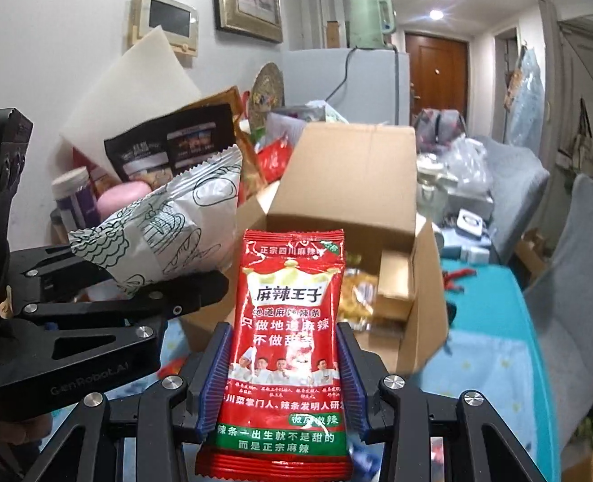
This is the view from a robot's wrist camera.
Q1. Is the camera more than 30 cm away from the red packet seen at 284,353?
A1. no

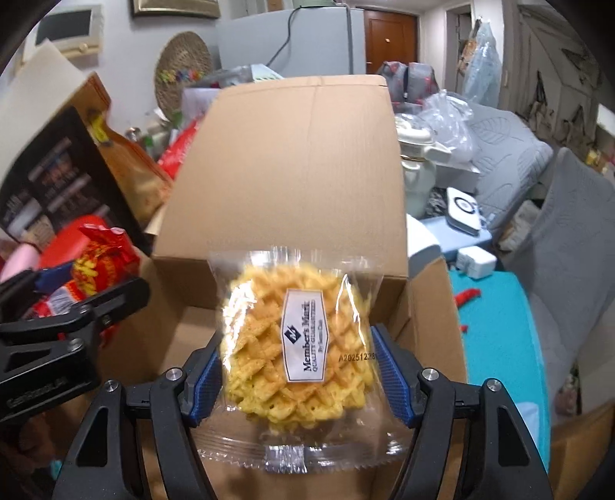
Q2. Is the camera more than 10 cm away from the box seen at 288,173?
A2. yes

